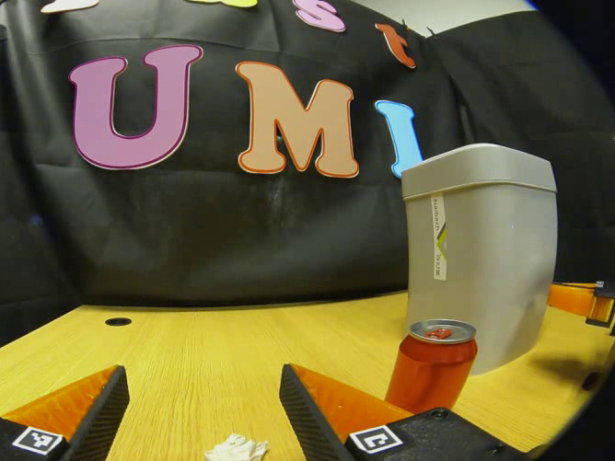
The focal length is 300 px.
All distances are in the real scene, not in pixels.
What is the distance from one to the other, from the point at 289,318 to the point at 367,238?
0.293 m

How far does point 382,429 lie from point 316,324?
0.471 m

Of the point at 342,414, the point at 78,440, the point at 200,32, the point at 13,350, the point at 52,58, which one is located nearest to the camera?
the point at 78,440

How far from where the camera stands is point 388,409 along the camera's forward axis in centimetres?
9.3

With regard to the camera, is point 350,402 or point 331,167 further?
point 331,167

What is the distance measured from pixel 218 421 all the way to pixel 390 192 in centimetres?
67.9

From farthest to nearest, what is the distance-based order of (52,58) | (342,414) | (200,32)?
(200,32), (52,58), (342,414)

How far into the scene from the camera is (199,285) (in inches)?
22.76

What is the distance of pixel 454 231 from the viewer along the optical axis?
1.051ft

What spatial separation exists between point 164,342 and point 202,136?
0.441 meters

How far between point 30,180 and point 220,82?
0.468 m

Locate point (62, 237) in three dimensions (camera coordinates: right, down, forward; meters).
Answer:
(-0.488, 0.011, 0.444)

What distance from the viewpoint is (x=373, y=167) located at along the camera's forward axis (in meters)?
0.728

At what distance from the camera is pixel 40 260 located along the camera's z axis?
0.424 m

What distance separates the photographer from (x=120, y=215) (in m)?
0.492

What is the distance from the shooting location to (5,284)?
344 mm

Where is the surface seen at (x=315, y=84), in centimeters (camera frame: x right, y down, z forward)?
(5.2, -41.1, 66.6)

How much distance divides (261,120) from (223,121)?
0.277 feet

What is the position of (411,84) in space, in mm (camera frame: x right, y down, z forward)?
(397, -536, 840)

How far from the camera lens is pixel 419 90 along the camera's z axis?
85.4 cm

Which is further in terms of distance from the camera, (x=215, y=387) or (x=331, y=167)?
(x=331, y=167)

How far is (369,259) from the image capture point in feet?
2.362
